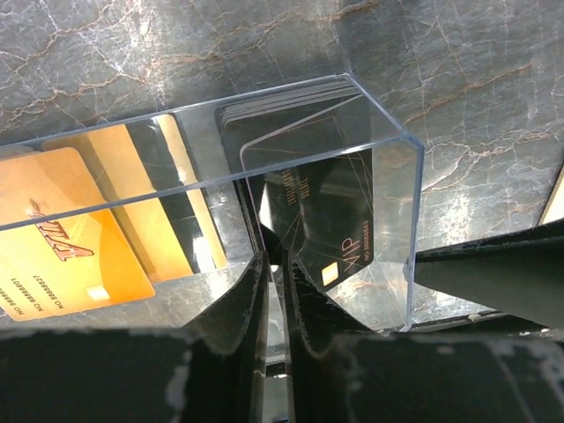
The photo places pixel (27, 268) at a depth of 175 millimeters.
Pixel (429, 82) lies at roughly 162 millimeters from the camera.
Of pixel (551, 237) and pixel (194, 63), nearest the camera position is pixel (551, 237).
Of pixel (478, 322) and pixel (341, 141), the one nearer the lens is pixel (341, 141).
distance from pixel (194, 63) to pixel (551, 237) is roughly 132 millimeters
